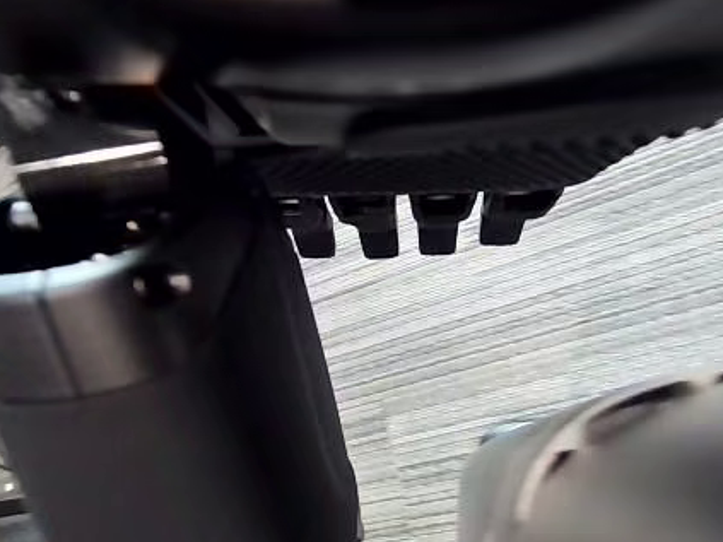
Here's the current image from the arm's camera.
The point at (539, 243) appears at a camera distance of 55 centimeters.
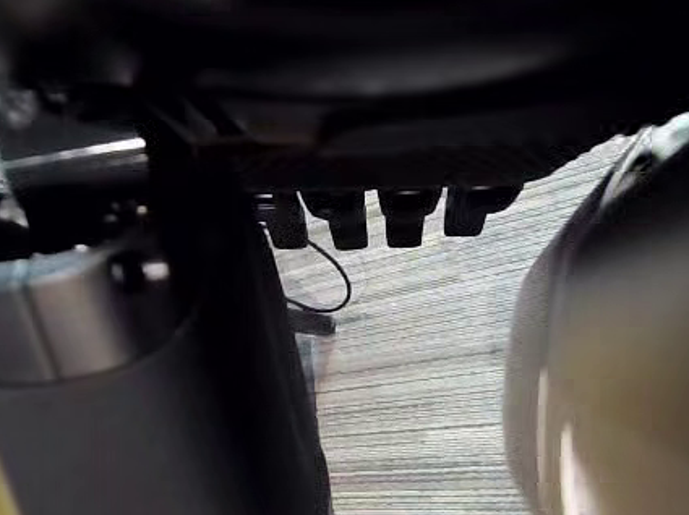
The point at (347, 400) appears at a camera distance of 63 centimeters.
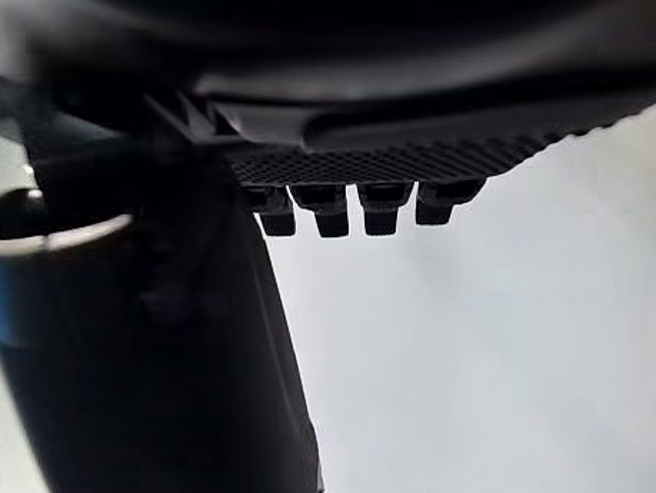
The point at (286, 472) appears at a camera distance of 6 centimeters.
